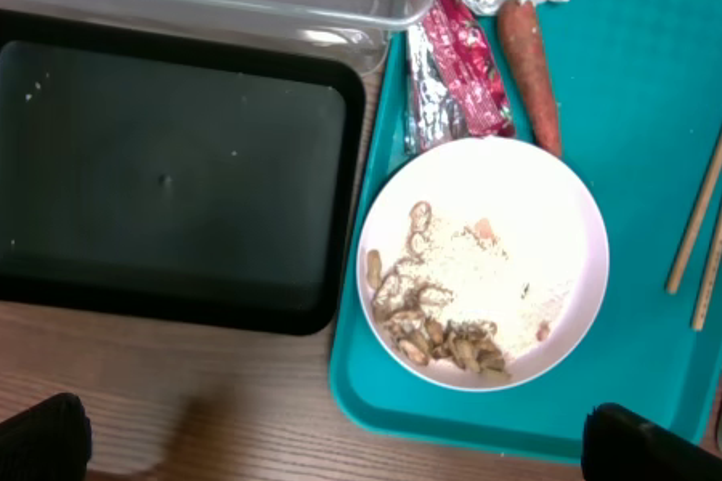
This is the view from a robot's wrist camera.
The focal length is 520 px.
[request] width of the white plate?
[reply] About 0.186 meters.
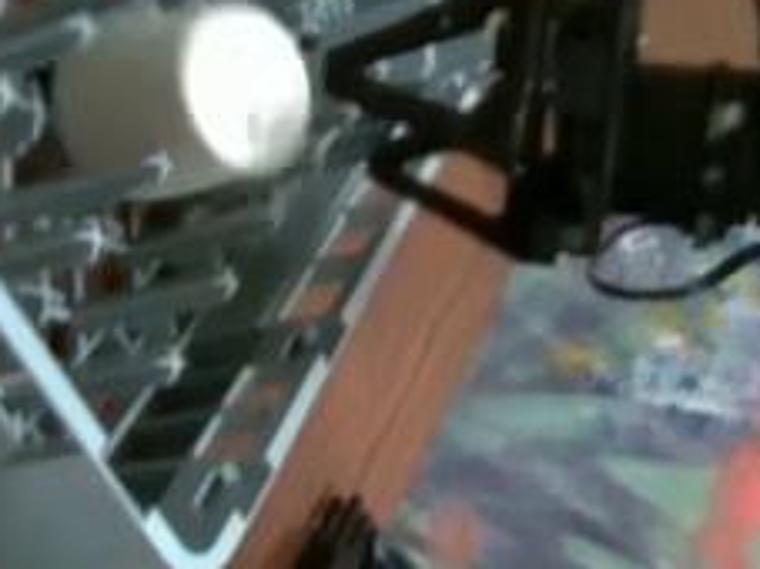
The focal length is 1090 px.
[request] width of the small white cup?
[reply] About 0.065 meters.
